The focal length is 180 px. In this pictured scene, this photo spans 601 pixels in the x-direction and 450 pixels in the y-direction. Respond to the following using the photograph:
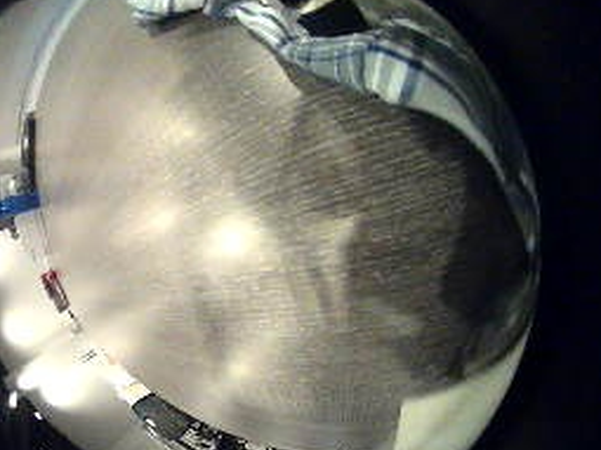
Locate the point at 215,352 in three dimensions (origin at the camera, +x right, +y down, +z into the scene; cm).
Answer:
(-4.6, 8.0, 8.3)

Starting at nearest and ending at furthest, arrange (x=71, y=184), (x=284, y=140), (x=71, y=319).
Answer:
(x=284, y=140), (x=71, y=184), (x=71, y=319)

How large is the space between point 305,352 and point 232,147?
0.093 meters

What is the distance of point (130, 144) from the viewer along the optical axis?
6.3cm

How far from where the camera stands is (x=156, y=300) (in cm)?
8.4

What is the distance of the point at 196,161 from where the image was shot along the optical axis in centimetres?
6.1

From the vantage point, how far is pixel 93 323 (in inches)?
6.38

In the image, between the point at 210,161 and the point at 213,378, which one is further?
the point at 213,378

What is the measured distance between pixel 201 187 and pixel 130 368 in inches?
15.64

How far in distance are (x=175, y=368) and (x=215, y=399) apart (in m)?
0.049

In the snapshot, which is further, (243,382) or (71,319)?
(71,319)

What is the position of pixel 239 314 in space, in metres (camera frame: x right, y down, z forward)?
(-0.026, 0.043, 0.074)

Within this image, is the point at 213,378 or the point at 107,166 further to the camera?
the point at 213,378

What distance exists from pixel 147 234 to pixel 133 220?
1.6 cm

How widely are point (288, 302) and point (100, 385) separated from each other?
464.8 centimetres

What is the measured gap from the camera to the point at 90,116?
0.062 meters

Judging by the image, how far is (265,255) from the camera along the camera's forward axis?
66 millimetres

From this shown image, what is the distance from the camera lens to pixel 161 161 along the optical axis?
2.49 inches

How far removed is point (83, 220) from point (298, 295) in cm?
21.6

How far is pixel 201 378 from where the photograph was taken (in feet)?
0.315

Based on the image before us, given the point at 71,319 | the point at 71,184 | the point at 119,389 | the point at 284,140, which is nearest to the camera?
the point at 284,140

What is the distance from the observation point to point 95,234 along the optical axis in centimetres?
8.6

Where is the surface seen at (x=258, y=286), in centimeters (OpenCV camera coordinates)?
(-1.6, 2.5, 6.9)
